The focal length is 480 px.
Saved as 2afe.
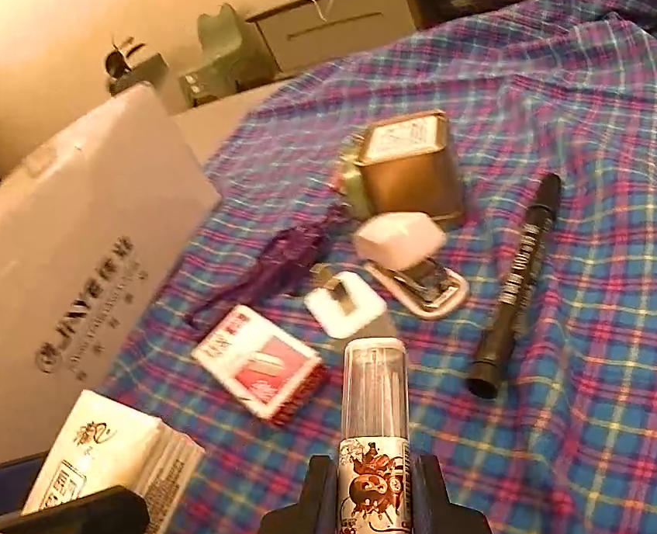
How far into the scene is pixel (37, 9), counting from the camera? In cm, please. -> about 240.1cm
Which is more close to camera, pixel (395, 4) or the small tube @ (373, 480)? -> the small tube @ (373, 480)
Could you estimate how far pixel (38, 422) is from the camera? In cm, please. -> about 23.5cm
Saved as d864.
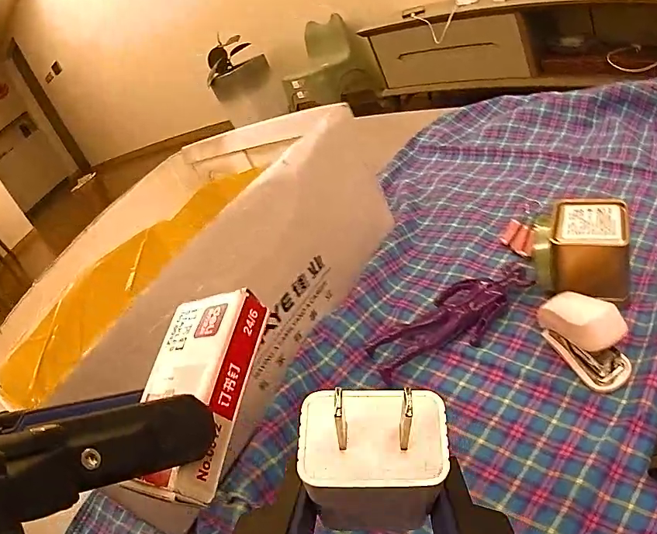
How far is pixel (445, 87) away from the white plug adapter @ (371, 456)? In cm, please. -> about 175.7cm
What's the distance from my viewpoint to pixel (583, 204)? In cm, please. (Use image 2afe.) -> about 21.2cm
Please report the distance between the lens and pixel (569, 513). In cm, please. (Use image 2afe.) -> about 11.5cm
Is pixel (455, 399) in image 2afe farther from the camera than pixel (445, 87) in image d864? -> no
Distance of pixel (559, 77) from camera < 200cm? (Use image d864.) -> yes
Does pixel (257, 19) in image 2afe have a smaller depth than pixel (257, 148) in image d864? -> no
